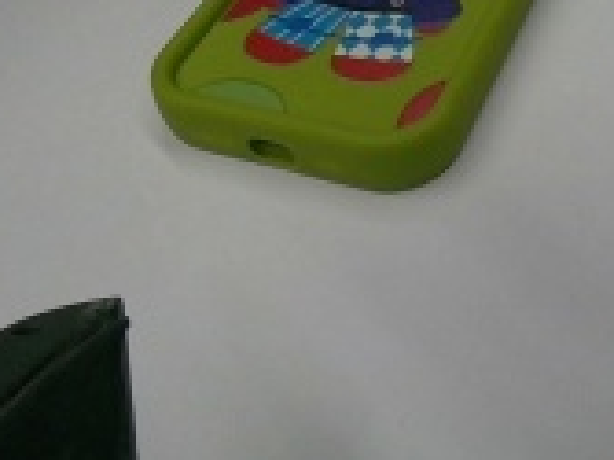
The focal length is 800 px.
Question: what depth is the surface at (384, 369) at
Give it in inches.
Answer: 5.8 in

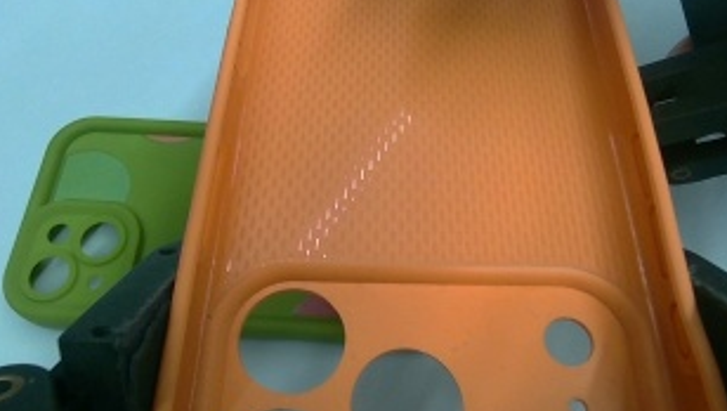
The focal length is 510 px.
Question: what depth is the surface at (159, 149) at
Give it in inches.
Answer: 7.3 in

